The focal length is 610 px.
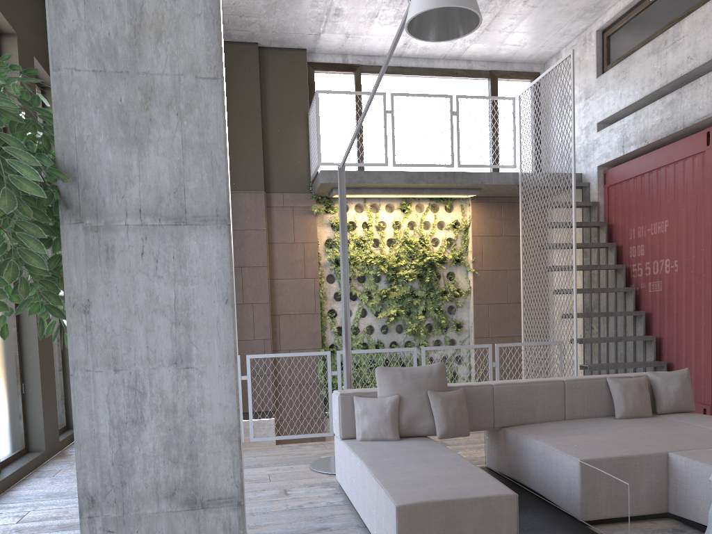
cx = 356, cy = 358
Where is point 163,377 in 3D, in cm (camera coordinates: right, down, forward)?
(-49, 5, 154)

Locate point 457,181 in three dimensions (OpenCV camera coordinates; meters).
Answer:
(1.34, -2.36, 8.10)

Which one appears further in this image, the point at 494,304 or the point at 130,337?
the point at 494,304

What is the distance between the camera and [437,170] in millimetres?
9090

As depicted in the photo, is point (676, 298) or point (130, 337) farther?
point (676, 298)

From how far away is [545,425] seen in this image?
15.8ft

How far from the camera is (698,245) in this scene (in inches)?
257

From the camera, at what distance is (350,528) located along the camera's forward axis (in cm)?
394

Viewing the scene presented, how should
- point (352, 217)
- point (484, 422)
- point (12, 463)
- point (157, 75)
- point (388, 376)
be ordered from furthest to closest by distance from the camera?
point (352, 217)
point (12, 463)
point (484, 422)
point (388, 376)
point (157, 75)

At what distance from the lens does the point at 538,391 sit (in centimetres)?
491

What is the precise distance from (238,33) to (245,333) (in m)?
3.93

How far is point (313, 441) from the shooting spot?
880 centimetres

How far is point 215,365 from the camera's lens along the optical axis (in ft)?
5.13

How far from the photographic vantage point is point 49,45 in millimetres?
1455

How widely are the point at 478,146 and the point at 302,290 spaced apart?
3470mm

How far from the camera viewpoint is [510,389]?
486 centimetres

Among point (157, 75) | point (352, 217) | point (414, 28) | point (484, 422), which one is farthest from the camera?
point (352, 217)

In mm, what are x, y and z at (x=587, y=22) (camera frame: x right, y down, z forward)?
(3046, -4417, 8010)

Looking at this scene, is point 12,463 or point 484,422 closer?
point 484,422

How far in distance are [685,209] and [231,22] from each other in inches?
232

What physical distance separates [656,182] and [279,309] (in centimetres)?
502

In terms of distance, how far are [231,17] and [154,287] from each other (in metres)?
7.33

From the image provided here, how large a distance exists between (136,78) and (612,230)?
7665 mm
